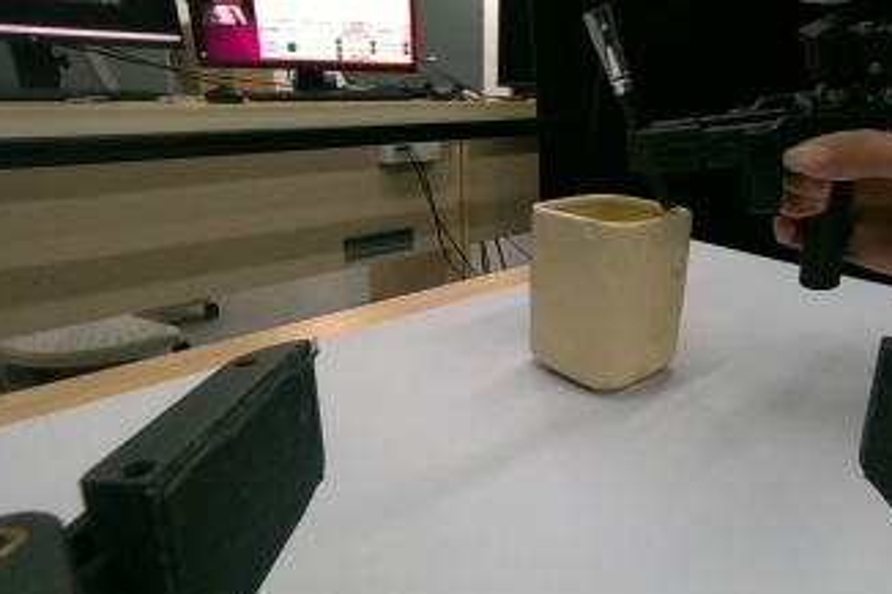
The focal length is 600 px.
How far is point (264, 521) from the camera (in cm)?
8.3
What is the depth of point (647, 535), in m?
0.260
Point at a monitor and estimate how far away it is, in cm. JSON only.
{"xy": [318, 36], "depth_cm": 164.0}
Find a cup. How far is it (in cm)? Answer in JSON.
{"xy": [608, 239], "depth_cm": 33.3}
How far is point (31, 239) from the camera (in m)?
1.119
